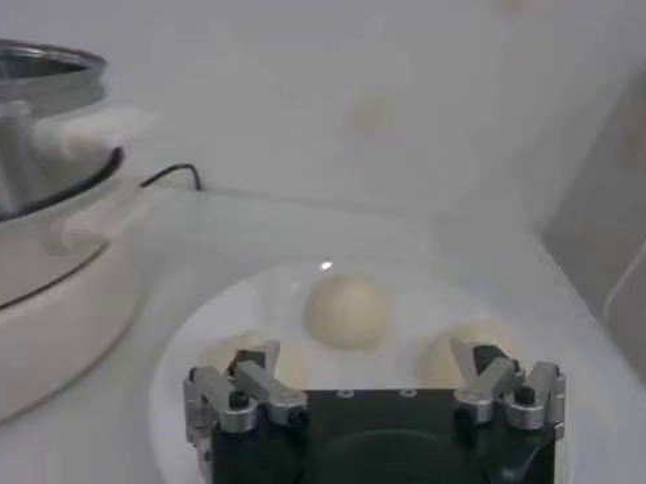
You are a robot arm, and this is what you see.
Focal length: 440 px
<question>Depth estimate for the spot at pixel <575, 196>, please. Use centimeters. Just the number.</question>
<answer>62.1</answer>
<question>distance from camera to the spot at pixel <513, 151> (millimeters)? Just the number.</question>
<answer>605</answer>
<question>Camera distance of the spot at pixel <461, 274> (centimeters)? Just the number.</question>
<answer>52.5</answer>
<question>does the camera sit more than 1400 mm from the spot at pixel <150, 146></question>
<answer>Nope</answer>
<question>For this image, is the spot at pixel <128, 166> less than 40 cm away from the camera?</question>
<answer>Nope</answer>
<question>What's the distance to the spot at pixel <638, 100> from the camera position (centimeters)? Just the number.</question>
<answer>55.6</answer>
